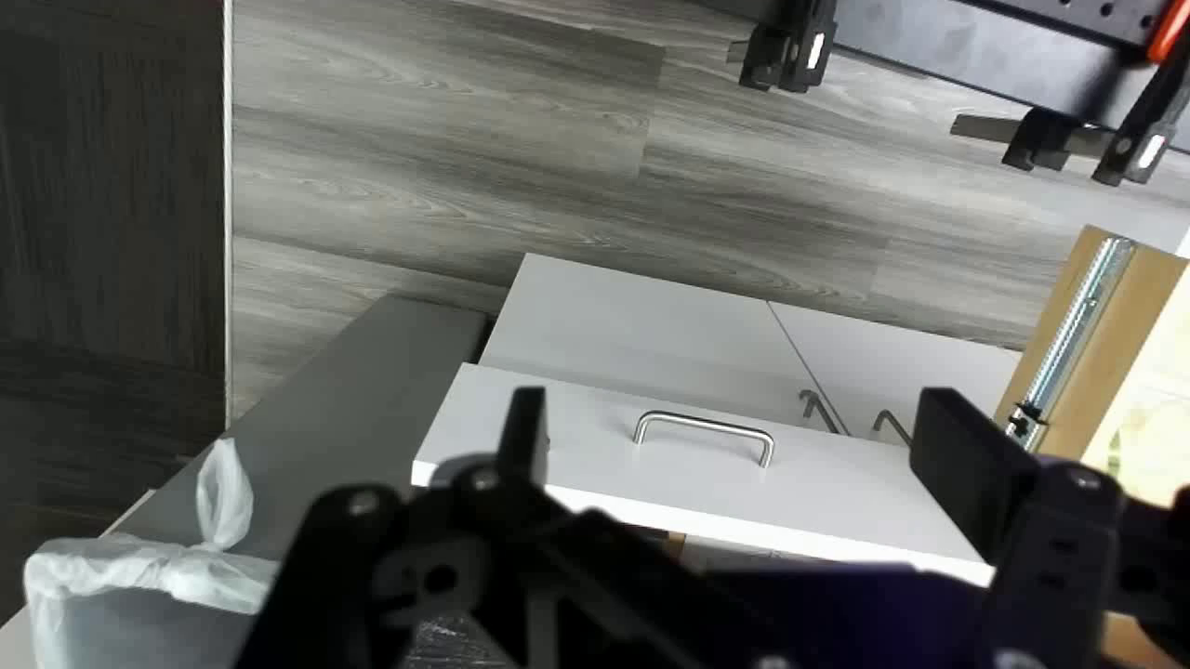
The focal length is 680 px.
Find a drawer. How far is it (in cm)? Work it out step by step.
Position in the image: (638, 335)
Endpoints: (503, 309), (805, 368)
Apparent size = sqrt((805 - 503)^2 + (368 - 309)^2) = 308 px
Real size ≈ 42.4 cm
Depth = focal length * real size / apparent size = 680 * 42.4 / 308 = 93.6 cm
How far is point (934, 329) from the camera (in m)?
1.318
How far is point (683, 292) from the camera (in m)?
1.151
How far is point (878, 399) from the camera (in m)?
0.887
